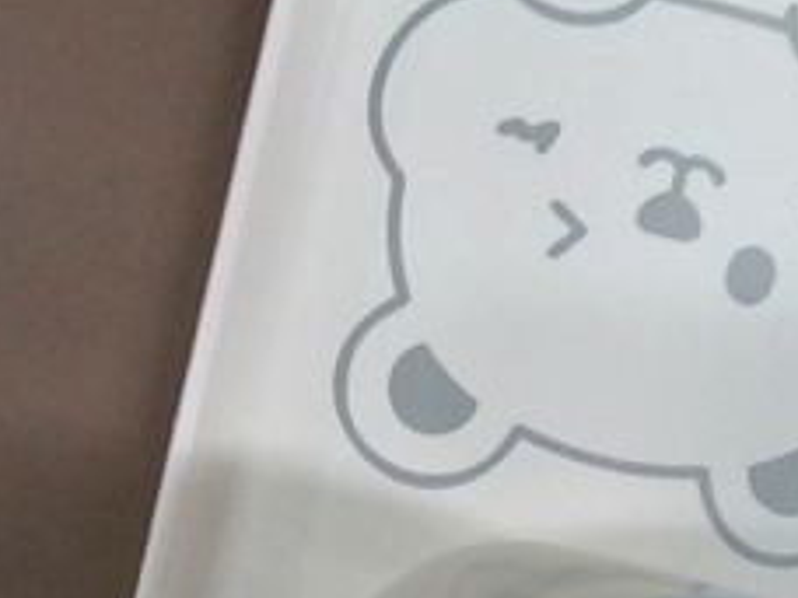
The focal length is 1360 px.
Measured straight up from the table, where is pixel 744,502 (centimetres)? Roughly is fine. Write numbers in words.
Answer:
Zero centimetres.
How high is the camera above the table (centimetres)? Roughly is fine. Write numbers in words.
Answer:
Twenty-two centimetres.
